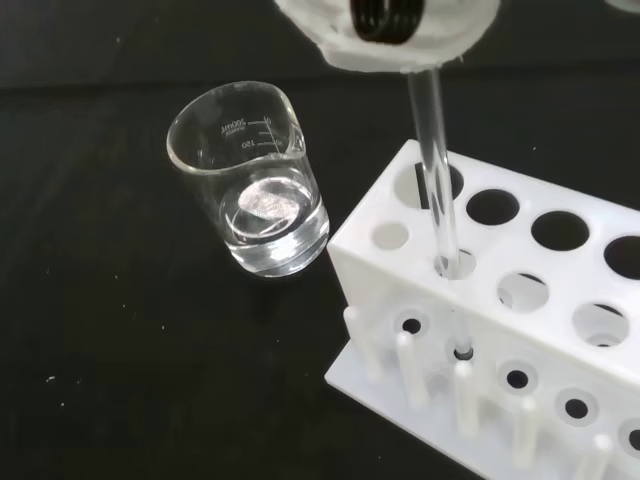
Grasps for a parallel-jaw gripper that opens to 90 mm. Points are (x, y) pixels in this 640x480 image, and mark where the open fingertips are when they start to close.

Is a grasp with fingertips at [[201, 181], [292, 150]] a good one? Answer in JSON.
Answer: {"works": false, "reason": "too_narrow"}

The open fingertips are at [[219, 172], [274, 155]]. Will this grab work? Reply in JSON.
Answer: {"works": false, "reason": "misses"}

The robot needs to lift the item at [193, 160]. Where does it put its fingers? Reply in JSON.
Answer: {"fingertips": [[170, 198], [321, 131]]}

